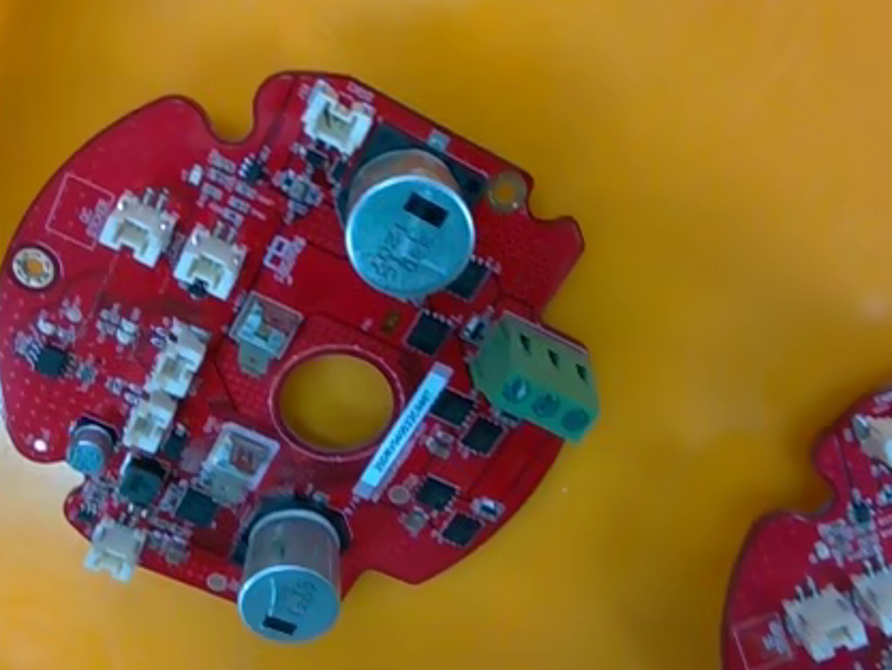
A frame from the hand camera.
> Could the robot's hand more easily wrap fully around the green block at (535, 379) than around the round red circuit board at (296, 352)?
yes
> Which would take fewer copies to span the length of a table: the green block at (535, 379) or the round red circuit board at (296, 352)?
the round red circuit board
